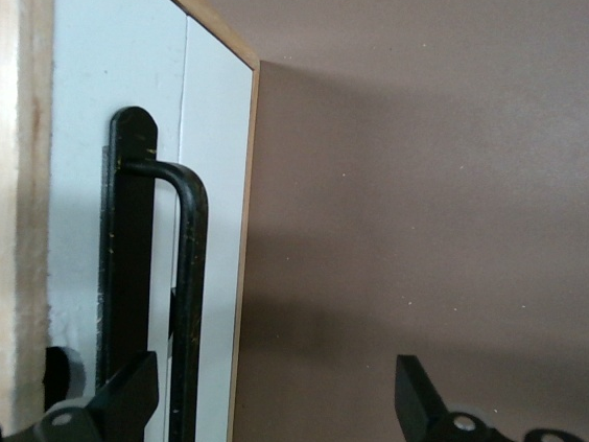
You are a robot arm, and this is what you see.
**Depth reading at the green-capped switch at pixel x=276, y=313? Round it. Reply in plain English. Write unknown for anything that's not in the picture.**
unknown

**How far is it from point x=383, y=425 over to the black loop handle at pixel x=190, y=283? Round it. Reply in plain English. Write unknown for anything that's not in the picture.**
Estimated: 23 cm.

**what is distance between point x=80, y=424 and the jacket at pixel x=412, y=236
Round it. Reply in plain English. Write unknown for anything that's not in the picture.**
unknown

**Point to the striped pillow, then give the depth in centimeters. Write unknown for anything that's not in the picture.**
unknown

